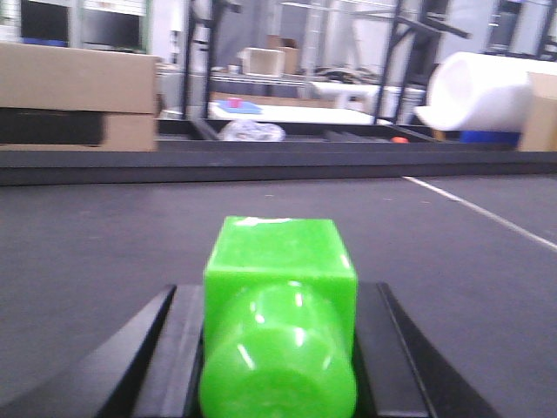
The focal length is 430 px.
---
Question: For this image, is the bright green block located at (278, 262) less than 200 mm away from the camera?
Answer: yes

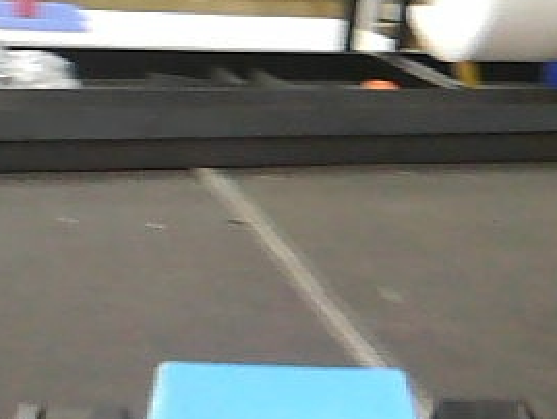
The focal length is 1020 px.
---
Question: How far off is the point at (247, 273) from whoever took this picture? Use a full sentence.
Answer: Measured from the camera, the point at (247, 273) is 947 mm away.

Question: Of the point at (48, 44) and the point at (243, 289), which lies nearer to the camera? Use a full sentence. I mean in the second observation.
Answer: Out of the point at (48, 44) and the point at (243, 289), closest to the camera is the point at (243, 289).

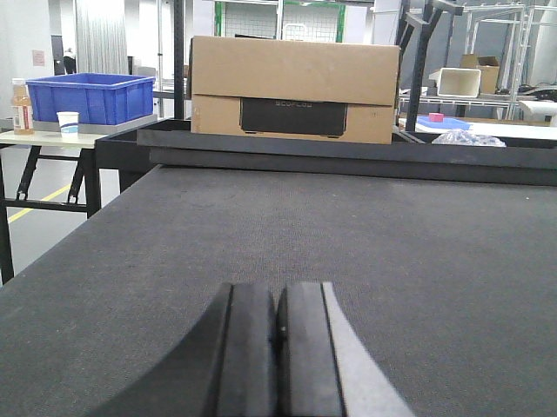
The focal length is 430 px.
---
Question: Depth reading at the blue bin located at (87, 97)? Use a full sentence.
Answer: The range from the camera to the blue bin located at (87, 97) is 1486 mm.

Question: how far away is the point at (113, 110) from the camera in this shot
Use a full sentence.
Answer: The distance between the lens and the point at (113, 110) is 1505 mm.

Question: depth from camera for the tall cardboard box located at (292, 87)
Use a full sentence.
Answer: The distance from the camera to the tall cardboard box located at (292, 87) is 944 mm.

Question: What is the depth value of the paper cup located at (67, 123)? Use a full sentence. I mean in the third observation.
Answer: Measured from the camera, the paper cup located at (67, 123) is 1419 mm away.

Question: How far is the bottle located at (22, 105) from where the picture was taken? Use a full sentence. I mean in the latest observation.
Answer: From the look of it, the bottle located at (22, 105) is 1415 mm from the camera.

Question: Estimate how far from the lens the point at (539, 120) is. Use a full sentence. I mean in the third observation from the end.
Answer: The z-distance from the camera to the point at (539, 120) is 1645 mm.

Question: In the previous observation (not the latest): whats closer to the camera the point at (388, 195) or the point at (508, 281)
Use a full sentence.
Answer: Of the point at (388, 195) and the point at (508, 281), the one in front from the camera's view is the point at (508, 281).

